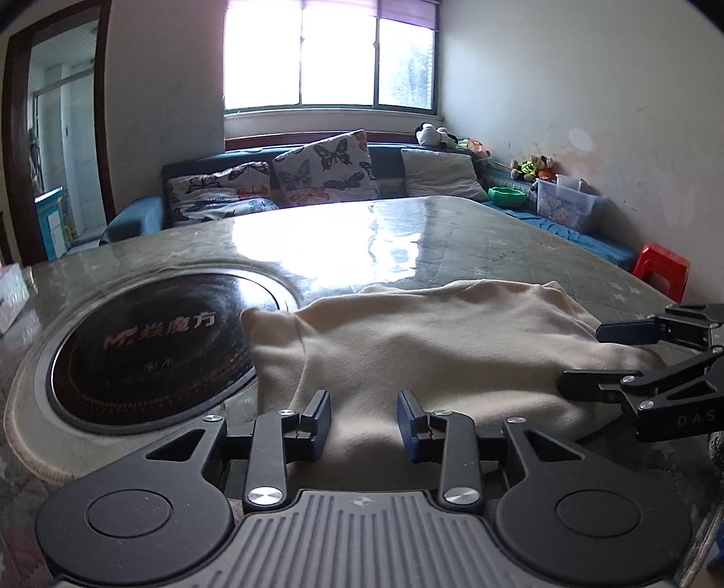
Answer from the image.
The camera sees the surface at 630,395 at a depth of 0.121 m.
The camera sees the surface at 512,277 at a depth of 0.347 m.
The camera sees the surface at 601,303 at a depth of 0.309 m.
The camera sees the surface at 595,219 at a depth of 1.619 m.
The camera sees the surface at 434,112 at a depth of 2.801 m.
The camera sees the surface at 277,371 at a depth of 0.182 m.
